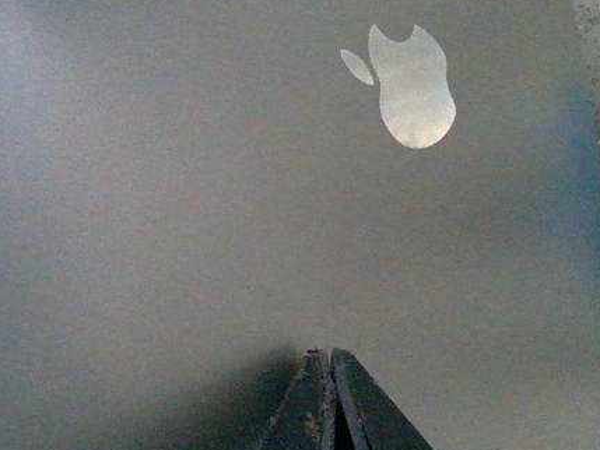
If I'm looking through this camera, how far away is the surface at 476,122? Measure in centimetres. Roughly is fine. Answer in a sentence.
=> The distance from the camera to the surface at 476,122 is 16 cm.
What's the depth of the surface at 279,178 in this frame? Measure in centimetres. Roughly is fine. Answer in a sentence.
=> From where the picture was taken, the surface at 279,178 is about 11 cm away.
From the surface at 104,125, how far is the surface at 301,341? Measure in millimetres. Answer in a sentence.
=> The distance separating the surface at 104,125 and the surface at 301,341 is roughly 52 mm.
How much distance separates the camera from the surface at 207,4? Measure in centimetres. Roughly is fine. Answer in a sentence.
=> Seen from the camera, the surface at 207,4 lies at a depth of 10 cm.
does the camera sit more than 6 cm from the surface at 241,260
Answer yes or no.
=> yes
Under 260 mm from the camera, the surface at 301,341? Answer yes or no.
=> yes
